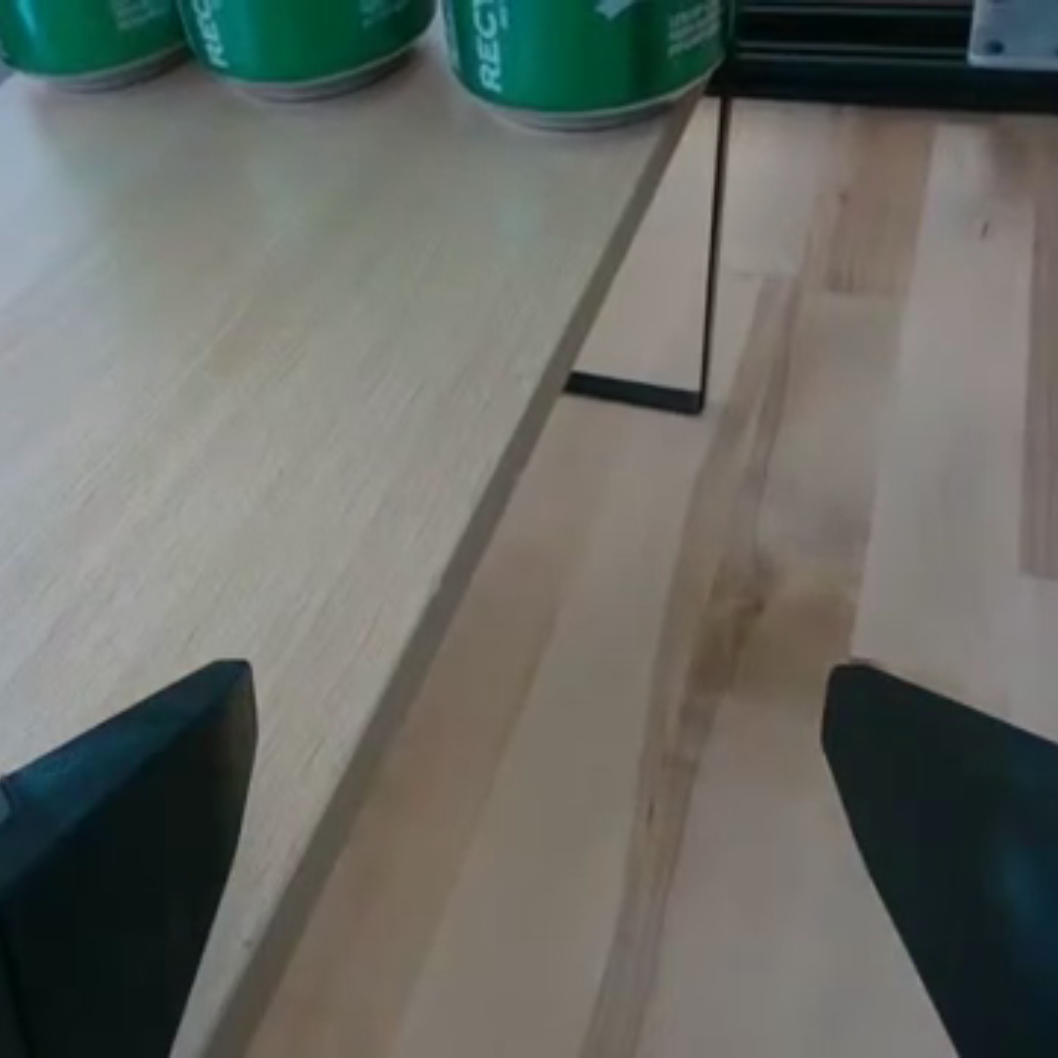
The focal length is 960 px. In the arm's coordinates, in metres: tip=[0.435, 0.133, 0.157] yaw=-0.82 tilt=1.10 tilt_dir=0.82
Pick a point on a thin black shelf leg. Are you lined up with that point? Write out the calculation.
Thin black shelf leg: pixel (665, 398)
Spot straight below the gripper: (551, 768)
Error right in the image ≈ 0.050 m
Error up in the image ≈ 0.224 m
Image right, in the arm's axes = (cos(yaw), sin(yaw)) = (cos(-0.82), sin(-0.82)) = (0.682, -0.731)
Image up, in the arm's axes = (-sin(yaw), cos(yaw)) = (0.731, 0.682)
Move = error right * image right + error up * image up = 0.050 * (0.682, -0.731) + 0.224 * (0.731, 0.682) = (0.198, 0.116) m
Goal = tip + move = (0.435, 0.133) + (0.198, 0.116) = (0.633, 0.249) m
Length of the move = sqrt(0.198^2 + 0.116^2) = 0.229 m
Lined up (within 0.02 m)? 0.229 >= 0.02, so no
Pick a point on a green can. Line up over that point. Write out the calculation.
Green can: pixel (89, 45)
Spot straight below the gripper: (551, 768)
Error right in the image ≈ -0.102 m
Error up in the image ≈ 0.197 m
Image right, in the arm's axes = (cos(yaw), sin(yaw)) = (cos(-0.82), sin(-0.82)) = (0.682, -0.731)
Image up, in the arm's axes = (-sin(yaw), cos(yaw)) = (0.731, 0.682)
Move = error right * image right + error up * image up = -0.102 * (0.682, -0.731) + 0.197 * (0.731, 0.682) = (0.074, 0.209) m
Goal = tip + move = (0.435, 0.133) + (0.074, 0.209) = (0.509, 0.342) m
Length of the move = sqrt(0.074^2 + 0.209^2) = 0.222 m
Lined up to begin with (within 0.02 m)? 0.222 >= 0.02, so no
